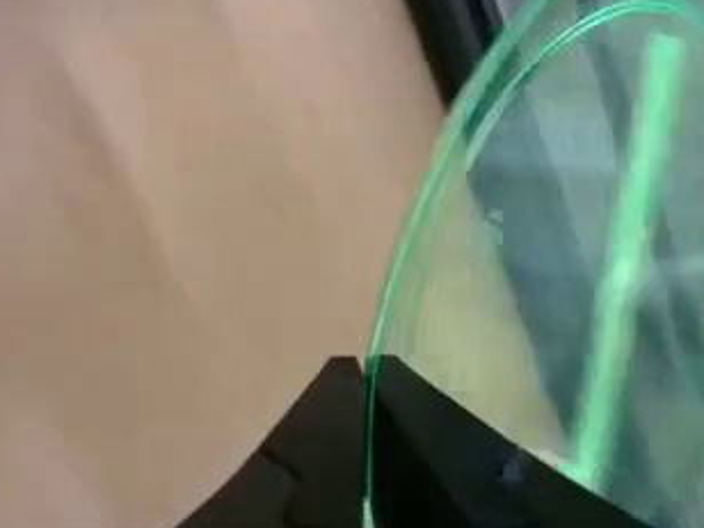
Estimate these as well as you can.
From the lens, the surface at (145,478) is about 19.0 centimetres away.
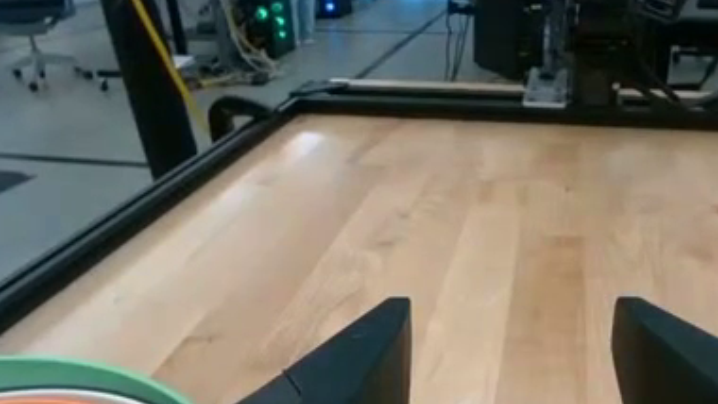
From the lens, the surface at (14,91) is about 476.3 centimetres away.
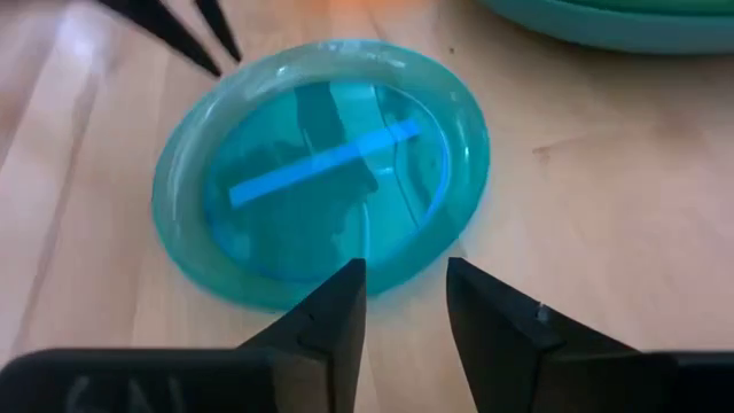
From the lens, the surface at (470,360) is about 8.7 centimetres away.
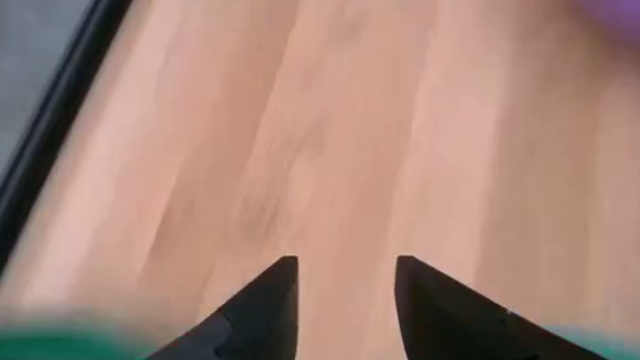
From the lens, the surface at (206,29) is about 33.9 centimetres away.
